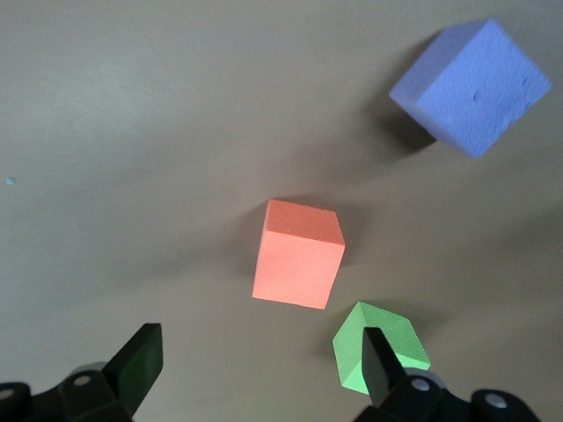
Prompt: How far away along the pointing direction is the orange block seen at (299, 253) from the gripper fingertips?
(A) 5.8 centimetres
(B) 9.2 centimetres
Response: B

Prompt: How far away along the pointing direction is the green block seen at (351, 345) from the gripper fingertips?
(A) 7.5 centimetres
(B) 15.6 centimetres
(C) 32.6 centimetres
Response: B

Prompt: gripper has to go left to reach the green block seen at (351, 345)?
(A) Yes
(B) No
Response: B

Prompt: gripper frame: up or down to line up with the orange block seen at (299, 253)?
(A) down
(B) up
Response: B

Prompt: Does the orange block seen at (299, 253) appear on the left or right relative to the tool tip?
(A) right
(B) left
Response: A

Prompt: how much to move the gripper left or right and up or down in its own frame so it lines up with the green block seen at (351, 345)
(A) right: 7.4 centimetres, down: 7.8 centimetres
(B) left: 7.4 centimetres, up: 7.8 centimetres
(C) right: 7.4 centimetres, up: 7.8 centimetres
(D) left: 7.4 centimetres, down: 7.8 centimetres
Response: A

